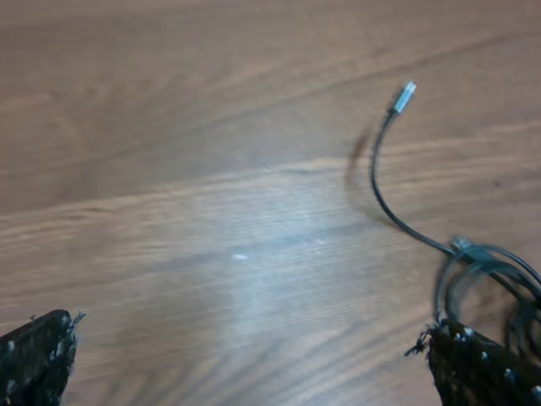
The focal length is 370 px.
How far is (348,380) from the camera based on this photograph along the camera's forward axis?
32.6cm

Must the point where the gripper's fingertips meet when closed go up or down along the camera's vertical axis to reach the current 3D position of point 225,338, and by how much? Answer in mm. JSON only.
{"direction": "down", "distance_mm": 86}

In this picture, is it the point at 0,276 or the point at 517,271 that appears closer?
the point at 0,276

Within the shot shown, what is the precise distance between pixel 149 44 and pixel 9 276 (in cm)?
26.8

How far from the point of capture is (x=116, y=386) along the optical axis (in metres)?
0.299

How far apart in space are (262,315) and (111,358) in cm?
13.4

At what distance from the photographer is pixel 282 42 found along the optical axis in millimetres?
414

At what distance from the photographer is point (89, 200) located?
337 mm

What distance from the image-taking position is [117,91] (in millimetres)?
371

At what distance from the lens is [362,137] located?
1.294ft

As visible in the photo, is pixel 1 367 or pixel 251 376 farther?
pixel 251 376

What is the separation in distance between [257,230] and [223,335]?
0.326 ft

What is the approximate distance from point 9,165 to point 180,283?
199 millimetres

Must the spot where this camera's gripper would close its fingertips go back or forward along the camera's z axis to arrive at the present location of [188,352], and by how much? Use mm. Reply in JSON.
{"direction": "forward", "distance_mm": 219}

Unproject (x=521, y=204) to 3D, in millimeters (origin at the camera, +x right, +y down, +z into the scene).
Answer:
(267, 2, 398)

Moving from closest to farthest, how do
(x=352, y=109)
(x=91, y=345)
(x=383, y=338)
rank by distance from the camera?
(x=91, y=345) → (x=383, y=338) → (x=352, y=109)

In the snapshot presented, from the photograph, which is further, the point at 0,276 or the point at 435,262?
the point at 435,262

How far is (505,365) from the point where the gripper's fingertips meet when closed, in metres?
0.055

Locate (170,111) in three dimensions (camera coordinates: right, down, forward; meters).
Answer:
(-0.103, -0.094, 0.373)

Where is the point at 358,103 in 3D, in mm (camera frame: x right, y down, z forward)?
(97, -109, 405)

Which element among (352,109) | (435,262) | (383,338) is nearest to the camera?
(383,338)

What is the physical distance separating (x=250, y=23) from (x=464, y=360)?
41.6 cm

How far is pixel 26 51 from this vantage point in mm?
370

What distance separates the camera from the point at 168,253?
0.334m

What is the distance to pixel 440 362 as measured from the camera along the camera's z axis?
0.092 meters

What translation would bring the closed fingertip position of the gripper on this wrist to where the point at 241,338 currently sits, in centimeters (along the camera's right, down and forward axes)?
(-2.1, 8.6, 22.8)

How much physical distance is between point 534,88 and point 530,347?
0.296 m
